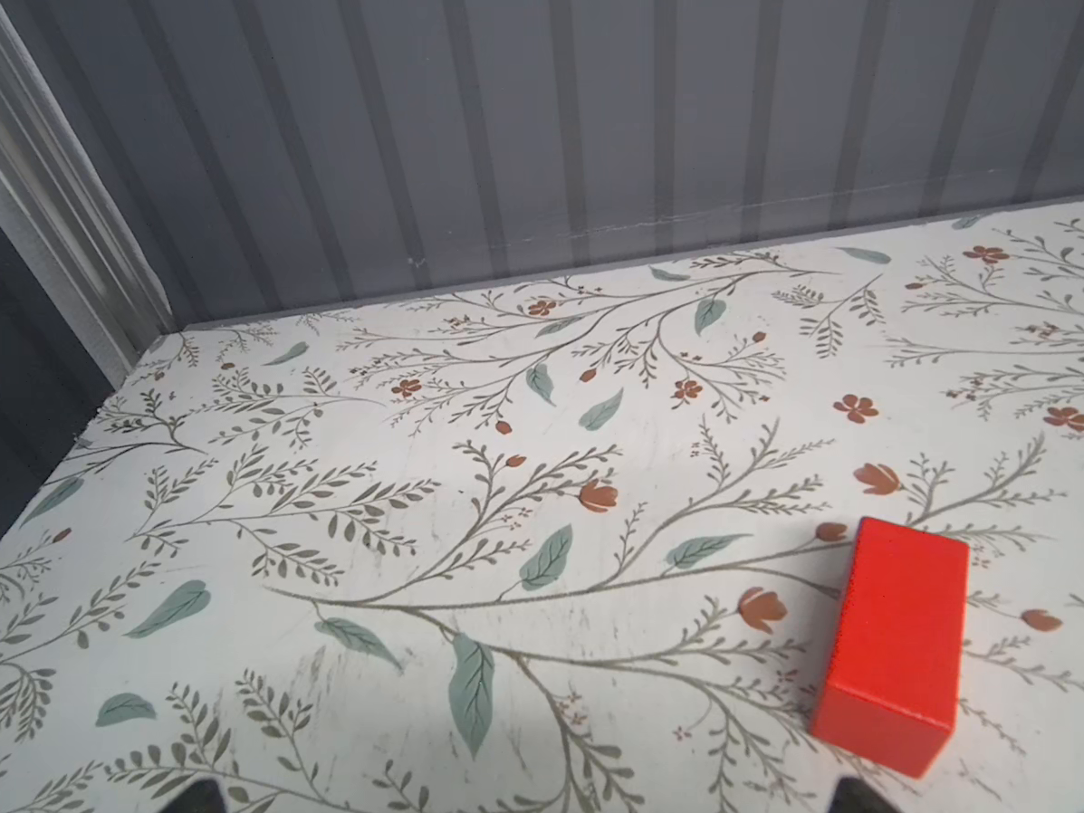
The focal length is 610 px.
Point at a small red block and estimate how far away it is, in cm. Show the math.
Position in the image: (888, 703)
Edges: (874, 760), (929, 533)
Size in pixels = sqrt((929 - 874)**2 + (760 - 533)**2) = 234 px
True size ~ 6.2 cm
Depth = focal length * true size / size in pixels = 610 * 6.2 / 234 = 16.2 cm
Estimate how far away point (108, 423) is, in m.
0.343
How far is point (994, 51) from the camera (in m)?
0.340
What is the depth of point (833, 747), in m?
0.171
